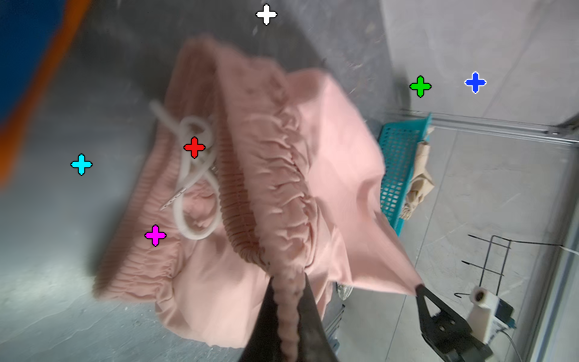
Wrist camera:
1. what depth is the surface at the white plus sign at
It's about 6.8 in away.
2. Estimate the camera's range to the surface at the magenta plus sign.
5.2 in or so.
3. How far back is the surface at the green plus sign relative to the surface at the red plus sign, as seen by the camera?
18.2 in more distance.
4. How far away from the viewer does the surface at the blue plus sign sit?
Somewhere near 19.7 in.
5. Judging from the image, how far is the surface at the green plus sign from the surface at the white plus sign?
Close to 23.1 in.
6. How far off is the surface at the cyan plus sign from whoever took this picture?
About 4.2 in from the camera.
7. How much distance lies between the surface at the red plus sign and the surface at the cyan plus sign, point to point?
2.2 in or so.
